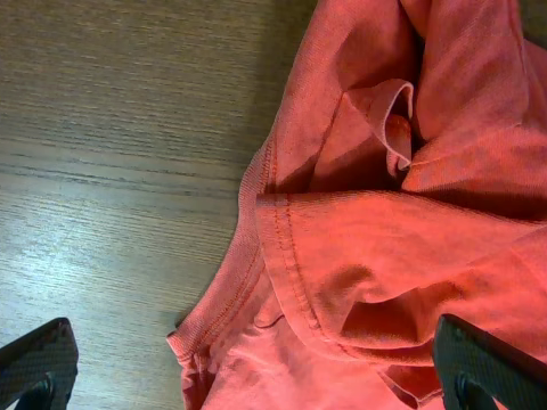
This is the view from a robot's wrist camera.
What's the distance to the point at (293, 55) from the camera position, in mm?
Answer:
166 millimeters.
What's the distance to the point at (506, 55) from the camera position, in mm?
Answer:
133 millimeters.
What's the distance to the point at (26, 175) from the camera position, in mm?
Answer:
200 millimeters.
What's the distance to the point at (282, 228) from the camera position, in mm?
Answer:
169 millimeters.
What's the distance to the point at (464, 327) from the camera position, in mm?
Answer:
86 millimeters.
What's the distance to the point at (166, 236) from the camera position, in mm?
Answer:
211 millimeters.
